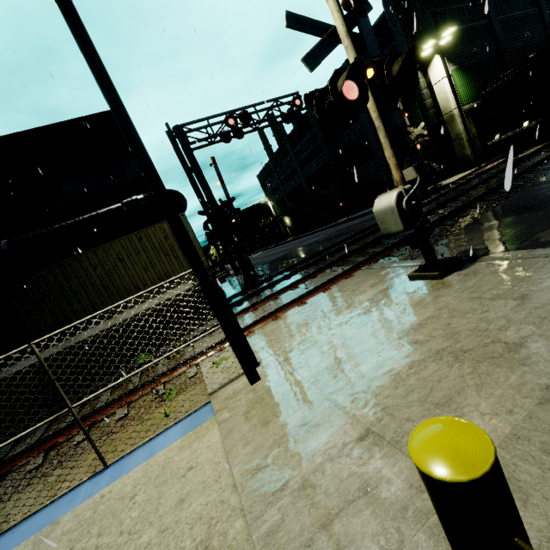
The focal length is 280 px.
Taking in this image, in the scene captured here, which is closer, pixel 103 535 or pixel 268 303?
pixel 103 535

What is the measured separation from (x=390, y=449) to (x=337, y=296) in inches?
174

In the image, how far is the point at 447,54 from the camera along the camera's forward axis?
21938 mm

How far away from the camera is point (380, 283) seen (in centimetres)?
608

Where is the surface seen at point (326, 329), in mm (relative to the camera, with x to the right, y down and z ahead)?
(940, 987, 4973)

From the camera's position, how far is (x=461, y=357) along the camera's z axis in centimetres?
282

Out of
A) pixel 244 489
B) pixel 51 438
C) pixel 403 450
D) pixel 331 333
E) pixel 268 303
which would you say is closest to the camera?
pixel 403 450

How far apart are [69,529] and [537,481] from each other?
14.7 ft

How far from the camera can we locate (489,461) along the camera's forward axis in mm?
688

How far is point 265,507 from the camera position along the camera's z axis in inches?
86.7

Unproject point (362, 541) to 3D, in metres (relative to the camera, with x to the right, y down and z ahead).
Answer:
(0.54, 1.65, 1.70)

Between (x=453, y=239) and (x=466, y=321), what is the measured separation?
17.5 feet

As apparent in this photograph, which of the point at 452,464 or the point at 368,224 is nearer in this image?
the point at 452,464

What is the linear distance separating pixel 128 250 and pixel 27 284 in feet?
10.2

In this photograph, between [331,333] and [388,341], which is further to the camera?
[331,333]

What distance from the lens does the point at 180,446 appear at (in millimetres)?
3707

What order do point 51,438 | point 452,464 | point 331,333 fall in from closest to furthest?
point 452,464
point 331,333
point 51,438

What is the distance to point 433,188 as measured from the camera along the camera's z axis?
852 inches

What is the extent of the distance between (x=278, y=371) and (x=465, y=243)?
264 inches

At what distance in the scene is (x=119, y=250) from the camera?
9.66m

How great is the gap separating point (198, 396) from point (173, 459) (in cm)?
153

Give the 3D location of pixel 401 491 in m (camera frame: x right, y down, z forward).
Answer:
(0.86, 1.47, 1.87)

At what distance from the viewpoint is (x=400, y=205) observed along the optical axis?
462 cm
